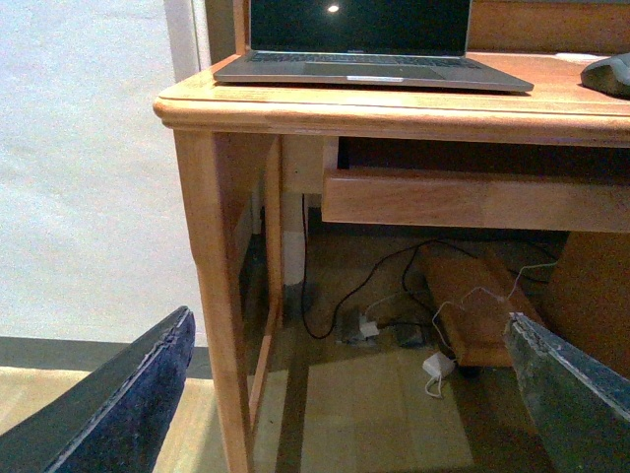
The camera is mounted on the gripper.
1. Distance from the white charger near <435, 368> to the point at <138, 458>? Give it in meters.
About 1.047m apart.
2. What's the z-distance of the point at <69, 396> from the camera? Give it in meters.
The point at <69, 396> sits about 0.067m away.
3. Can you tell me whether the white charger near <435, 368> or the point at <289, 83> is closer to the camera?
The point at <289, 83> sits closer.
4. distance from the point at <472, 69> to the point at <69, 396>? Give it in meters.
Straight line: 0.468m.
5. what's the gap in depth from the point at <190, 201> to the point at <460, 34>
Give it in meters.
It's 0.138m farther away.
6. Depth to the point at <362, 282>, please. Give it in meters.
It's roughly 1.347m from the lens.
